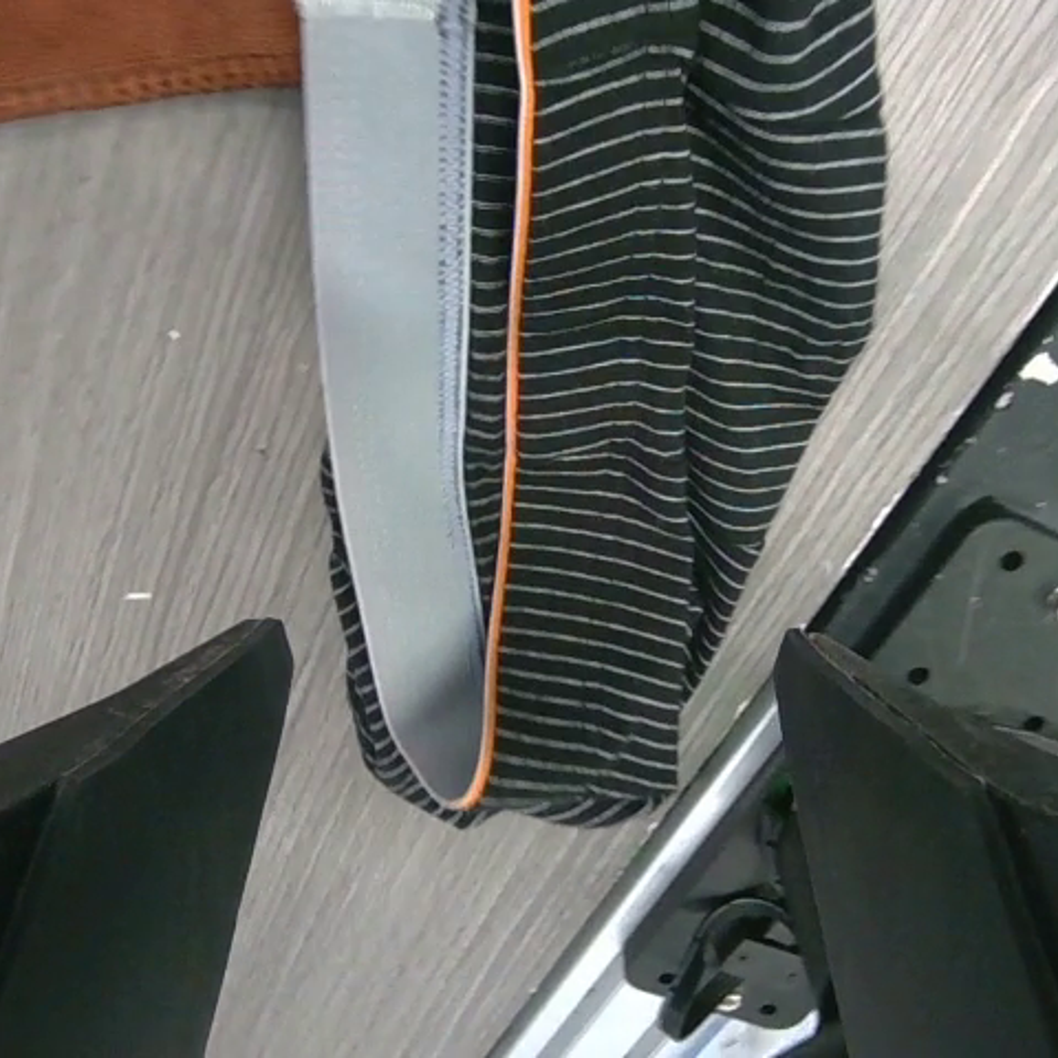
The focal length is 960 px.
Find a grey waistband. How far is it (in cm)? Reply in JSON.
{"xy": [389, 186], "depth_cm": 17.5}
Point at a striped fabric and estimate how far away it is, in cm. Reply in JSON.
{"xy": [702, 126], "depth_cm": 18.2}
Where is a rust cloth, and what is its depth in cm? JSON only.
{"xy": [1, 60], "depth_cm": 17.9}
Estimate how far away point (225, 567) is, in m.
0.252
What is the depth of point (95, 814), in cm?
8.6
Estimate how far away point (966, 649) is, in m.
0.255
